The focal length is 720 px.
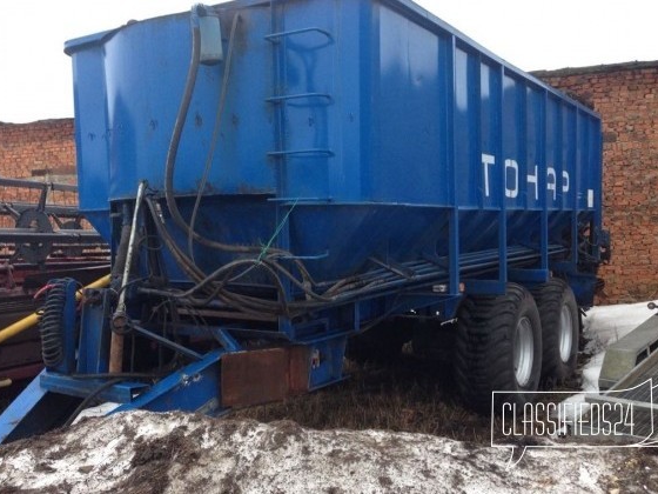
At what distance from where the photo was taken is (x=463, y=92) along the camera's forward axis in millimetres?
5207

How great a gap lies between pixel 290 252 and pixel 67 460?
5.17ft

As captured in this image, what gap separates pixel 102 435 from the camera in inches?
134

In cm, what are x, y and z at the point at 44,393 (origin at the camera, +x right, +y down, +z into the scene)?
(-166, 85, 417)

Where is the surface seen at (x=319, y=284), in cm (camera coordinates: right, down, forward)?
(-6, 22, 419)

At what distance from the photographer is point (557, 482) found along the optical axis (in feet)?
10.5

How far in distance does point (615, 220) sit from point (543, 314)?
476 centimetres

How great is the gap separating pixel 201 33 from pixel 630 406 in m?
3.27

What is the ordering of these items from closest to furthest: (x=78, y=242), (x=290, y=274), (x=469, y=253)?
1. (x=290, y=274)
2. (x=469, y=253)
3. (x=78, y=242)

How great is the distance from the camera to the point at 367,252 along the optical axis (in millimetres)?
4405

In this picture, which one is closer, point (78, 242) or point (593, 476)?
point (593, 476)

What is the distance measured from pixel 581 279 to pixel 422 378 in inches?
115

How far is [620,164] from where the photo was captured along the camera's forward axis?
35.5 feet

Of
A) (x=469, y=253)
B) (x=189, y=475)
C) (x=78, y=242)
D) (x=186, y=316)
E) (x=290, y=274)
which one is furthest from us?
(x=78, y=242)

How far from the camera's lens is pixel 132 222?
4.35 metres

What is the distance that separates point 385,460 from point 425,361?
4.66m

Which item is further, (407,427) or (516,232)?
(516,232)

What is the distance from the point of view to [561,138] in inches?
297

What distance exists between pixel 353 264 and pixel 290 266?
476 millimetres

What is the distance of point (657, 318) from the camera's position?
264 inches

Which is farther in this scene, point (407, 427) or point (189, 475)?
point (407, 427)

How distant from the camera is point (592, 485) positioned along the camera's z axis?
10.4 ft

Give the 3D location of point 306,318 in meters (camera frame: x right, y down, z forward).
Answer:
(-0.14, 0.44, 4.42)
